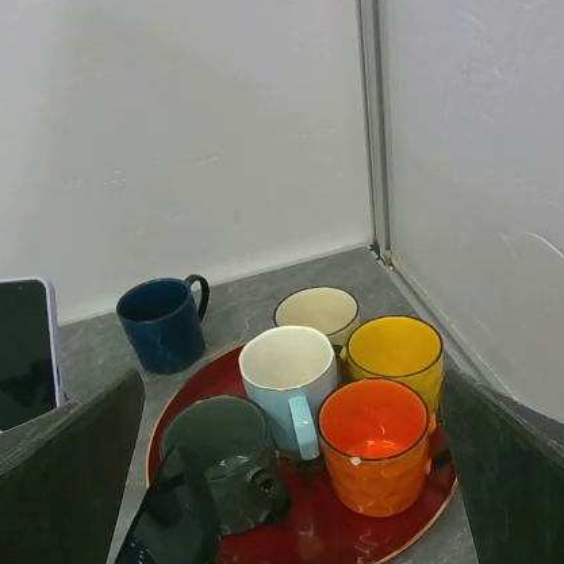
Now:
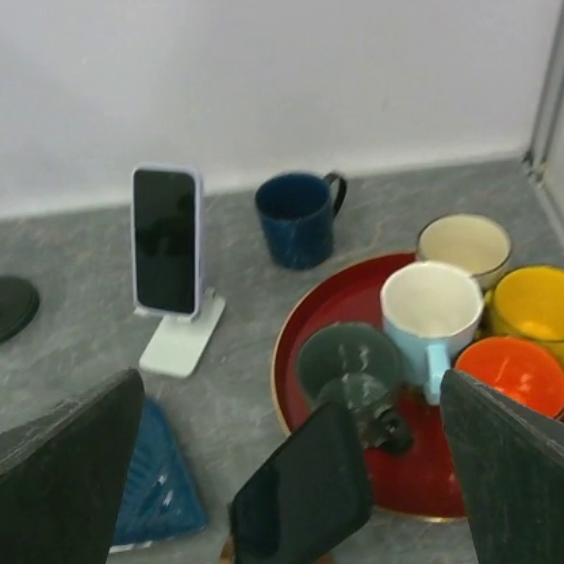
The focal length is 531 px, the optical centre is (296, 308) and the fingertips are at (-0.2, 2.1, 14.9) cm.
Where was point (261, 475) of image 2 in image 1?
[124, 554]
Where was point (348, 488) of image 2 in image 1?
[196, 520]
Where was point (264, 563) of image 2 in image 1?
out of view
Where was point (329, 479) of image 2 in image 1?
[180, 521]
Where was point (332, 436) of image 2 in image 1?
[178, 476]
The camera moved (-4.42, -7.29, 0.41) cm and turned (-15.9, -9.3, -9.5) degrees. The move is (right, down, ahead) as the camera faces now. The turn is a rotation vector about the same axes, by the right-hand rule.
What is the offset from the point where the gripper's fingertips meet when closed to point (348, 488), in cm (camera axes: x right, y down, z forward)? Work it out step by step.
Match in image 1: (196, 520)
Lens distortion: small
With the camera's turn undone = (196, 520) rotated by (15.9, 9.3, 9.5) degrees = (268, 350)
Disparity in y = 350 − 488 = -138 px
Pixels from centre = 350 − 308 = 42 px
Depth = (focal length × move down − pixels from centre × move ahead) / disparity = (531 × (-7.29) − 42 × 0.41) / (-138) = (-3870.99 − 17.22) / (-138) = -3888.21 / (-138) = 28.2 cm
Right of the camera = (x − centre x) × depth / focal length = (348 − 296) × 28.2 / 531 = 2.8 cm
Down from the camera = (y − centre y) × depth / focal length = (488 − 308) × 28.2 / 531 = 9.6 cm
Offset = (right, down, depth) − fingertips = (2.8, 9.6, 28.2) − (-0.2, 2.1, 14.9) = (3.0, 7.5, 13.3) cm
Would closing now pinch that exact spot? no
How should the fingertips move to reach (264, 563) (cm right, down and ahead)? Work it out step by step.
Match in image 1: out of view, so can't triangulate
Estimated depth ≈ 33.8 cm
Right of the camera ≈ -2.1 cm
Down from the camera ≈ 16.4 cm
Offset = (right, down, depth) − fingertips = (-2.1, 16.4, 33.8) − (-0.2, 2.1, 14.9) = (-1.9, 14.3, 18.9) cm
Would closing now pinch that exact spot? no
